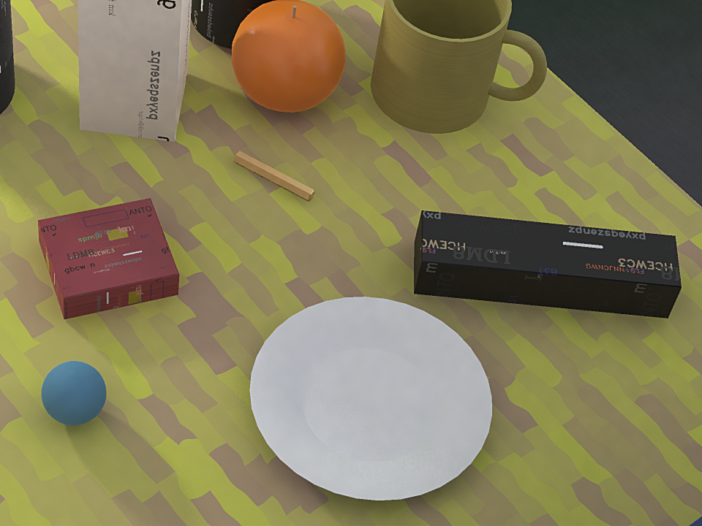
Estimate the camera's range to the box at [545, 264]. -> 111.6 centimeters
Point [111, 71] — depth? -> 114.3 centimeters
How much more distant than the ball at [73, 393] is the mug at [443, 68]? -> 16.8 centimeters
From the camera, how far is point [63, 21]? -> 125.8 centimeters
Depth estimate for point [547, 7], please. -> 263.5 centimeters
